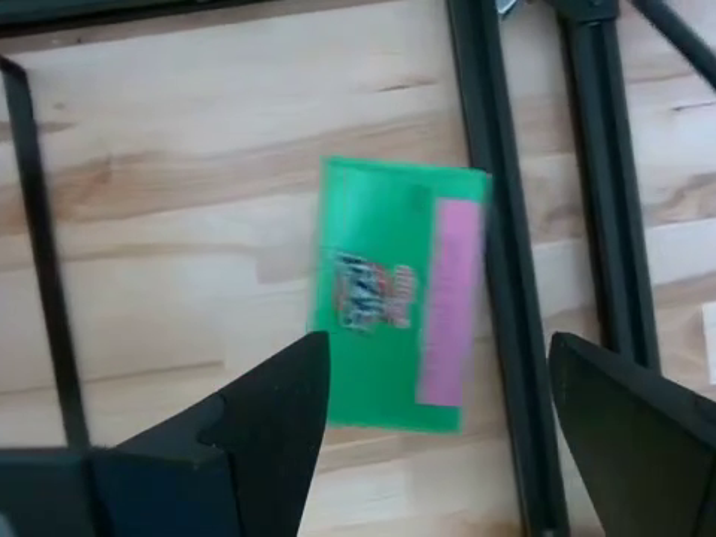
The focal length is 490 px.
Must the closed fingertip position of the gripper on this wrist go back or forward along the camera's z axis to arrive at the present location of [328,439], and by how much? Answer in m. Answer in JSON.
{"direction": "forward", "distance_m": 0.148}

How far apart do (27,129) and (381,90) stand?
0.181 meters

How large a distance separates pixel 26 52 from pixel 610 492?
31.3 cm

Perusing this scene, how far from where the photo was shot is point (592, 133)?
0.225 meters

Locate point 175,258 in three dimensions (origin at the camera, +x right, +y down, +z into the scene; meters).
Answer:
(-0.094, -0.005, 0.256)

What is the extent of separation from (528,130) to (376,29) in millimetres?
94

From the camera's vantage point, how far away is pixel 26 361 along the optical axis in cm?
26.2

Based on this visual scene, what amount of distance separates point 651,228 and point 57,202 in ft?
1.015

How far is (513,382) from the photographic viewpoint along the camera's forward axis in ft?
0.771

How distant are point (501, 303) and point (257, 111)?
0.158 m

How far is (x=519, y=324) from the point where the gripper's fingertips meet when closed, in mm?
141

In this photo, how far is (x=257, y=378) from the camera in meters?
0.080

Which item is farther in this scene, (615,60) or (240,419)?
(615,60)

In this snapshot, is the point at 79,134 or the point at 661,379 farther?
the point at 79,134

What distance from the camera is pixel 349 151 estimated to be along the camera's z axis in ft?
0.820

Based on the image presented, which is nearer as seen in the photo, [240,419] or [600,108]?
[240,419]

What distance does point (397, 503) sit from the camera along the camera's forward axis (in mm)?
255

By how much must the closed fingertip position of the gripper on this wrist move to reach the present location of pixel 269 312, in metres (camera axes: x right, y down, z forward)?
(-0.065, 0.004, 0.147)

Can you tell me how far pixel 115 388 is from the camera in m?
0.260

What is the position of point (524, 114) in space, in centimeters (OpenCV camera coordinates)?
(8.7, -8.0, 24.4)

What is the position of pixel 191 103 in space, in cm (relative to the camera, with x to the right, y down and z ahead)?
(-8.5, -8.5, 25.3)

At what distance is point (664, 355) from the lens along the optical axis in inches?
9.53

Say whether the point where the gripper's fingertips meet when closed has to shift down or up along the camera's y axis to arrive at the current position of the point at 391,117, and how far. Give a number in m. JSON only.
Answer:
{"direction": "up", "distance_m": 0.098}

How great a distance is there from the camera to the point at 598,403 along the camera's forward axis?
0.264ft

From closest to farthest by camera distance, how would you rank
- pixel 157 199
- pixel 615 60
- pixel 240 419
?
pixel 240 419 < pixel 615 60 < pixel 157 199

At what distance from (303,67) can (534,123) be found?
123 mm

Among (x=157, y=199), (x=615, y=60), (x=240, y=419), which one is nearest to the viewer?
(x=240, y=419)
